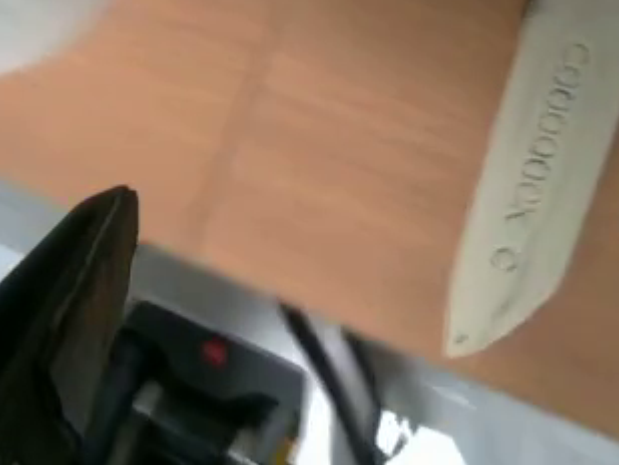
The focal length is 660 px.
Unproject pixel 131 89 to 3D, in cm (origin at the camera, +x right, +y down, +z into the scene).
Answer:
(-8.1, -6.5, 29.9)

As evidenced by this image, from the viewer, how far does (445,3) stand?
0.271 meters

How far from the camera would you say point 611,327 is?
0.265 m

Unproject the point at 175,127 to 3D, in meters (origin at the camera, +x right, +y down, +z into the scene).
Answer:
(-0.060, -0.048, 0.296)

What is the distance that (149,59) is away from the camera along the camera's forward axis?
0.973 feet

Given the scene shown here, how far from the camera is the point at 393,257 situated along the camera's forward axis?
280 mm

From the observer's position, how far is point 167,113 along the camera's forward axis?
0.296m

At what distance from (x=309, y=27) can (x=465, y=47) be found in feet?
0.222

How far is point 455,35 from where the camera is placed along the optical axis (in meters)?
0.270

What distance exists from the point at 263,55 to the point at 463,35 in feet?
0.285

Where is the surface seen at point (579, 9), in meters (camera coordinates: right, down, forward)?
(0.105, -0.087, 0.247)

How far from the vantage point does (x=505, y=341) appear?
273 millimetres

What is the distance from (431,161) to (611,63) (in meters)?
0.081

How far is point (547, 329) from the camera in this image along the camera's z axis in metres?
0.270

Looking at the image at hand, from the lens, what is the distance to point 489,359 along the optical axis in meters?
0.276

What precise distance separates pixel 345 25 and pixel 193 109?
0.253ft

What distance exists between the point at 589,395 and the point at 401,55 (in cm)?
16.5

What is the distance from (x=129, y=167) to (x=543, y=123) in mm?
181
